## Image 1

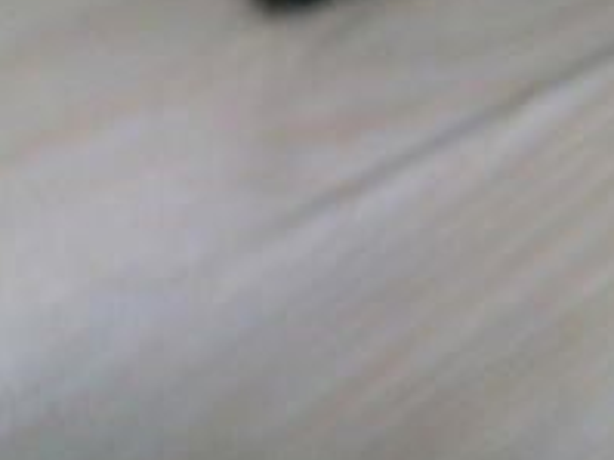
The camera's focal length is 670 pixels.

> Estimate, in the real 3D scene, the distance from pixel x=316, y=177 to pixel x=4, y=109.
The straight-line distance between pixel x=316, y=177 and pixel x=4, y=109 is 80 mm.
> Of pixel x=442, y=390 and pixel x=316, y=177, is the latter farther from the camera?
yes
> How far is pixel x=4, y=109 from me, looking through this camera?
As far as I can tell, pixel x=4, y=109 is 164 mm from the camera.
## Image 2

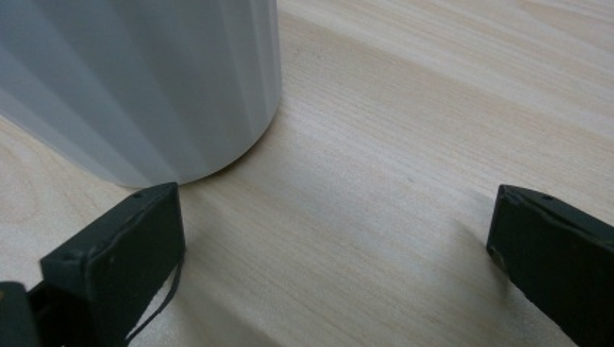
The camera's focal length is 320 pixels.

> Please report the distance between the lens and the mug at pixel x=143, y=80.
Relative to the camera, the mug at pixel x=143, y=80 sits at a depth of 62 mm.
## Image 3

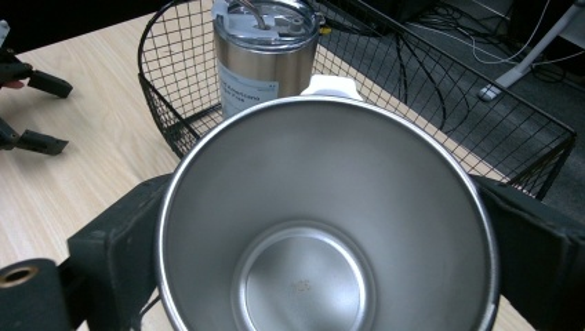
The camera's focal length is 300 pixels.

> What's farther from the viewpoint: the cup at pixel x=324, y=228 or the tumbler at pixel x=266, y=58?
Between the cup at pixel x=324, y=228 and the tumbler at pixel x=266, y=58, the more distant from the lens is the tumbler.
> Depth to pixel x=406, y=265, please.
The distance from the camera to pixel x=406, y=265 is 91 mm.
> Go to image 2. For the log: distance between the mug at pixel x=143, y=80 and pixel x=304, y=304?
Straight-line distance, the mug at pixel x=143, y=80 to pixel x=304, y=304: 71 mm.
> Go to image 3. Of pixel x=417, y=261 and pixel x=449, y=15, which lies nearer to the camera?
Of pixel x=449, y=15 and pixel x=417, y=261, the one nearer the lens is pixel x=417, y=261.
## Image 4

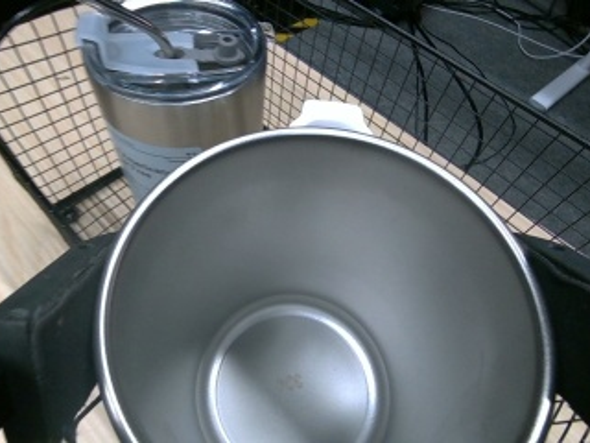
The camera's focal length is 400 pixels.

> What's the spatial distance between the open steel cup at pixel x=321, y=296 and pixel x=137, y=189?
In the real scene, the open steel cup at pixel x=321, y=296 and pixel x=137, y=189 are separated by 163 mm, point to point.
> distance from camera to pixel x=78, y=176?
Pixel x=78, y=176 is at a depth of 348 mm.
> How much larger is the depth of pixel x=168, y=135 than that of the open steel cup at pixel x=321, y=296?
Seen from the camera, pixel x=168, y=135 lies further off than the open steel cup at pixel x=321, y=296 by about 71 mm.
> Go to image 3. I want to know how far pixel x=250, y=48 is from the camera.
Measured from the camera, pixel x=250, y=48 is 224 mm away.
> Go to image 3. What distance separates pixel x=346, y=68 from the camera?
Pixel x=346, y=68 sits 502 mm from the camera.
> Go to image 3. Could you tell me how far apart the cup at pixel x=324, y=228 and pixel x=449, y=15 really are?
The direct distance between the cup at pixel x=324, y=228 and pixel x=449, y=15 works out to 2300 mm.
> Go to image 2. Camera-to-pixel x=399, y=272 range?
The range from the camera to pixel x=399, y=272 is 95 mm.
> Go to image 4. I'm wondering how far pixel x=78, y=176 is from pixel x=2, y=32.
Between pixel x=2, y=32 and pixel x=78, y=176, the distance is 163 mm.
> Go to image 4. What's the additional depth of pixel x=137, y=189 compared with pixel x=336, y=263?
From the viewpoint, pixel x=137, y=189 is farther than pixel x=336, y=263 by approximately 129 mm.
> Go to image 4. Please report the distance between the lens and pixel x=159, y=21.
The camera's distance to pixel x=159, y=21 comes out to 205 mm.
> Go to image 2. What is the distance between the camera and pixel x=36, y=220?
The distance between the lens and pixel x=36, y=220 is 103 mm.
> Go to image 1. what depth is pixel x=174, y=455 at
The camera is separated from pixel x=174, y=455 by 127 mm.
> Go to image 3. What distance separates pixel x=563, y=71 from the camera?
The depth of pixel x=563, y=71 is 1665 mm.
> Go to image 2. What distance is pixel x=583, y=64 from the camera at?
Pixel x=583, y=64 appears at a camera distance of 134 mm.
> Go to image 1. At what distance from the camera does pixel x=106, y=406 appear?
Pixel x=106, y=406 is at a depth of 131 mm.
